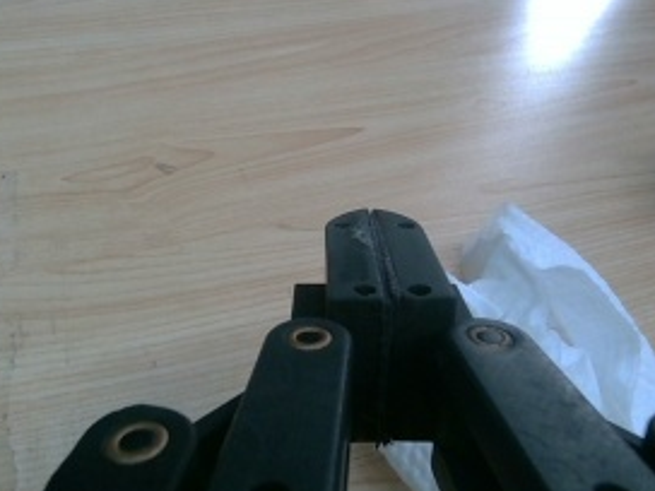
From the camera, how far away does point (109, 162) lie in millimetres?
222

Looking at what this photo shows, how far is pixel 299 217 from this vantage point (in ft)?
0.69

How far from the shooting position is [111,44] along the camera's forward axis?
28.5 cm

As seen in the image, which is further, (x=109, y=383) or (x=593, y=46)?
(x=593, y=46)

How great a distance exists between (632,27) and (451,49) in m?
0.14

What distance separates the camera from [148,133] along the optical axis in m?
0.24

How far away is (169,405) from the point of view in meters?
0.15

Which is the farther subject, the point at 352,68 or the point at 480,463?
the point at 352,68

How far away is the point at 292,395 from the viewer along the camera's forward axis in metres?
0.06

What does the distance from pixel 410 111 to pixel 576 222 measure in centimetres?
9.6

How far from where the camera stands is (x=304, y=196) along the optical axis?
8.60 inches

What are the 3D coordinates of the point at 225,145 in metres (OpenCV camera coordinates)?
(-0.047, -0.045, 0.236)

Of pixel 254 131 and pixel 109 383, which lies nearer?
pixel 109 383

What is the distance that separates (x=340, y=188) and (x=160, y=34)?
0.16 metres

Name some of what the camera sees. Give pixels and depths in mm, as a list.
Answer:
- tissue [564, 311]: 173 mm

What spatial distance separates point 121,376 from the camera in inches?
6.28

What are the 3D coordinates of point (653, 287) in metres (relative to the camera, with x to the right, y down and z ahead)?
(0.125, 0.016, 0.201)

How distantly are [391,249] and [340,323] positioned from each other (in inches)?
0.78
